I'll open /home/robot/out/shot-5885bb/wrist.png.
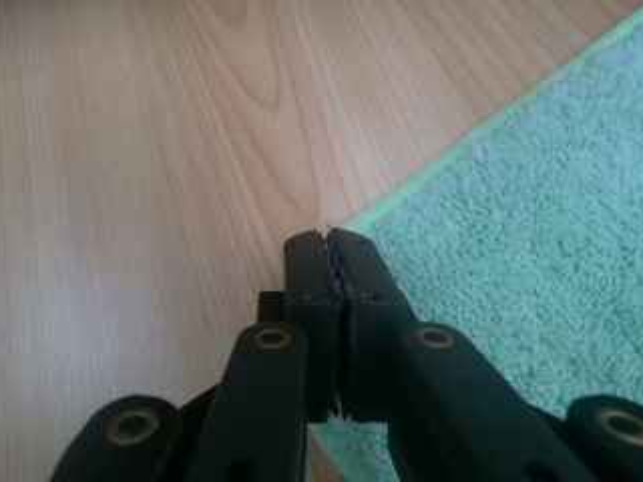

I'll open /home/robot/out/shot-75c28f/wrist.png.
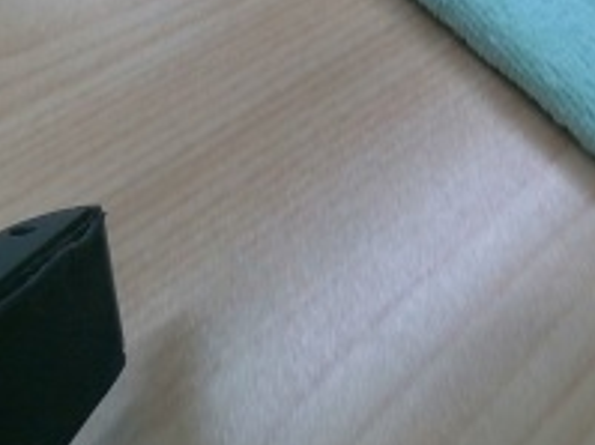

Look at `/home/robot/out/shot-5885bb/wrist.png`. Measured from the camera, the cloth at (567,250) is 0.121 m away.
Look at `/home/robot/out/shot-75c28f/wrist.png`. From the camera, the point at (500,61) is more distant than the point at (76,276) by 0.050 m.
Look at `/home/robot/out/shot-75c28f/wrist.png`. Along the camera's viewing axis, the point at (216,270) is 0.119 m out.
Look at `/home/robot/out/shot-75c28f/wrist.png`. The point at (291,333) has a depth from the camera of 0.112 m.
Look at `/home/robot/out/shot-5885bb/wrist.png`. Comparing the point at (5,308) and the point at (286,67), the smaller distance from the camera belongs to the point at (5,308).
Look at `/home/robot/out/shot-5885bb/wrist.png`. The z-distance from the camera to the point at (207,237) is 0.121 m.
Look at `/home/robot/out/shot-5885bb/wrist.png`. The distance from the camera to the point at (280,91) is 0.139 m.
